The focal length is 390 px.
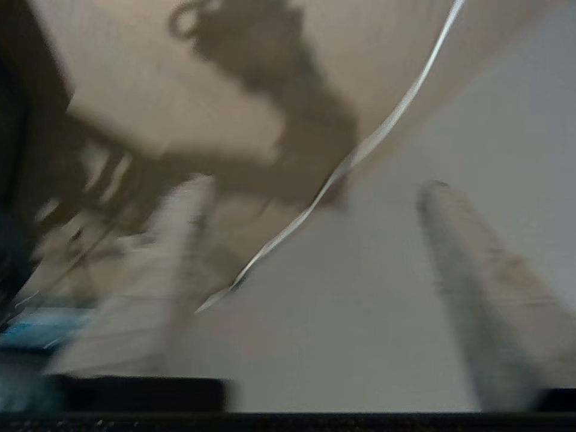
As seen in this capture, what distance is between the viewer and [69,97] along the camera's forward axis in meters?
0.497

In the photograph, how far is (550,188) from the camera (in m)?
0.454

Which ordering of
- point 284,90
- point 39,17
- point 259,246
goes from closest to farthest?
point 39,17
point 284,90
point 259,246

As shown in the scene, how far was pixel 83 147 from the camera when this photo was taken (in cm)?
54.9

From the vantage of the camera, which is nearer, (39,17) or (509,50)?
(39,17)

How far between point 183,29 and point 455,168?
1.363 feet

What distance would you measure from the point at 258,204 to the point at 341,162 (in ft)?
0.535

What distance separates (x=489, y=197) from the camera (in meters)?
0.510

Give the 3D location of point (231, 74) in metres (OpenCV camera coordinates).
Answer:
(-0.075, -0.190, 0.519)

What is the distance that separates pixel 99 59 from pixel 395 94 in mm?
413

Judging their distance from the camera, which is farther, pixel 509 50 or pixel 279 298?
pixel 279 298

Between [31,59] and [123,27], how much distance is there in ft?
0.384

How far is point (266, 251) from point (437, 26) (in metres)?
0.493

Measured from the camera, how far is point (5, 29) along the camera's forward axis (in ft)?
1.423

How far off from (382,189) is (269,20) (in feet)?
1.084

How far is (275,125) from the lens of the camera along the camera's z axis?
587 millimetres

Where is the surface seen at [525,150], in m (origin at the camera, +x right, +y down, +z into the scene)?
(0.304, -0.083, 0.494)

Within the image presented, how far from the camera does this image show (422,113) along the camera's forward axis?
0.628m

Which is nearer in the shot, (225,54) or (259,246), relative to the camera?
(225,54)

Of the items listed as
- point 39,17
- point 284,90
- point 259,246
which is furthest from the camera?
point 259,246

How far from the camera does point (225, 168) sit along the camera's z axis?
2.042 feet

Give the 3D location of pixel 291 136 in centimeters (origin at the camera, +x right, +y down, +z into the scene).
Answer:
(0.6, -12.4, 60.7)

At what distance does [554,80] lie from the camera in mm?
498
